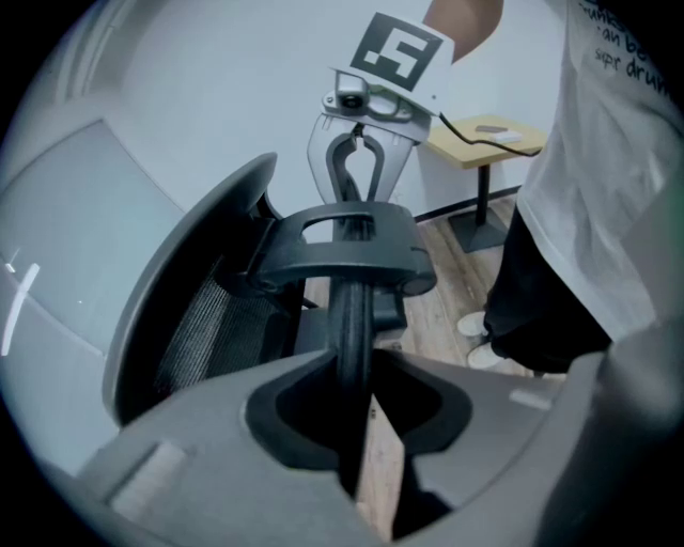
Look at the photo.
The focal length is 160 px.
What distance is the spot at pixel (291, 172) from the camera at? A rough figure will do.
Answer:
42 inches.
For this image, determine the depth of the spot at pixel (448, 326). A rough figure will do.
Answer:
35 inches.
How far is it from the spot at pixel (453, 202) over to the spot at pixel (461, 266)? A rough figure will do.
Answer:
26 inches.
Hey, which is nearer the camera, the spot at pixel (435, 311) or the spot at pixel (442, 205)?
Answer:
The spot at pixel (435, 311).
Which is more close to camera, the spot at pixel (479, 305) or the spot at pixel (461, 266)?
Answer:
The spot at pixel (479, 305).
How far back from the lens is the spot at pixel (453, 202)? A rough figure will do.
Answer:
49 inches.
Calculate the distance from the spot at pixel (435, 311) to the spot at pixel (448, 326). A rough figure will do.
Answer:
5 inches.
